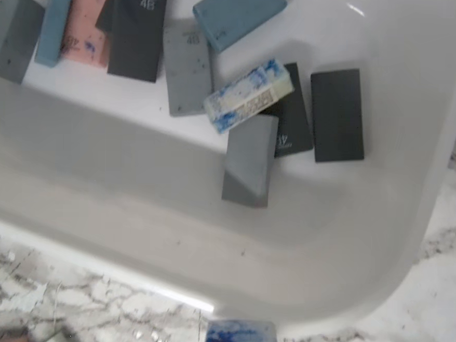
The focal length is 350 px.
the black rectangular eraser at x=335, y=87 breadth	2.5 centimeters
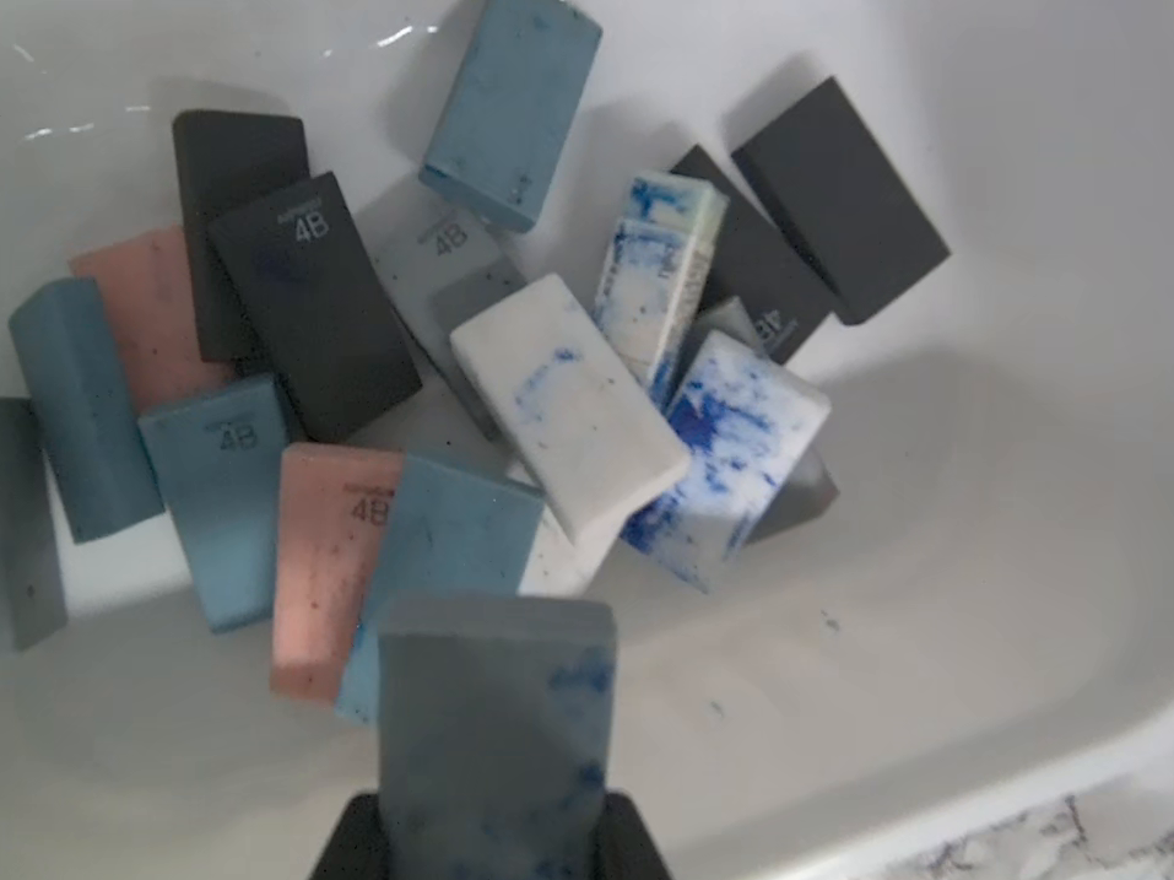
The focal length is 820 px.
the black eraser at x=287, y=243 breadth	2.4 centimeters
